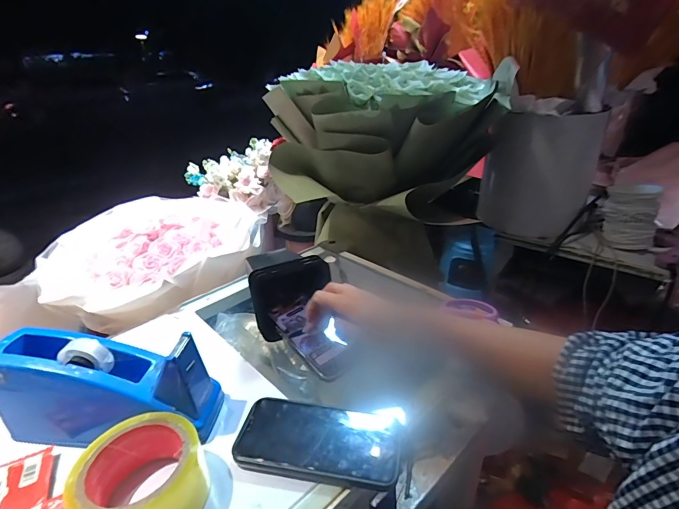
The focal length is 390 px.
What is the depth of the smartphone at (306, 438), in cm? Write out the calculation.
Edges: (240, 431), (402, 458)
Physical span across the line of sight ~ 16.4 cm
Span in pixels = sqrt((402 - 240)**2 + (458 - 431)**2) = 164 px
Distance from the camera = focal length * physical span / span in pixels = 390 * 16.4 / 164 = 39.0 cm
